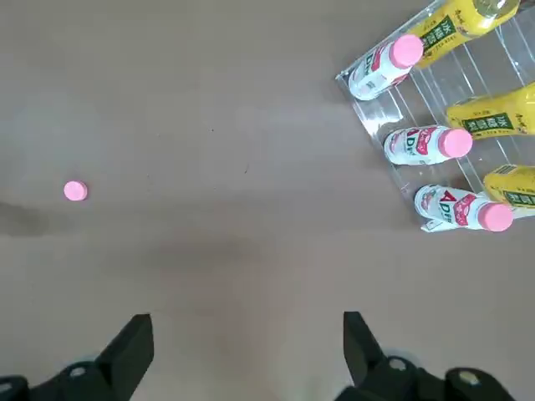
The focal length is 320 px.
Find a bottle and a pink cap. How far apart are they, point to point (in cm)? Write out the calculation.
Bottle: at (460, 208), depth: about 49.0 cm
Pink cap: at (407, 48), depth: about 41.3 cm
Difference in the image plane: about 23.7 cm
Depth difference = 49.0 - 41.3 = 7.7 cm
Distance = sqrt(difference in the image plane^2 + depth difference^2) = sqrt(23.7^2 + 7.7^2) = 24.9 cm
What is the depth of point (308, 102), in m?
0.61
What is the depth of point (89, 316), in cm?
66.9
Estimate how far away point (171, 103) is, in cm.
61.1
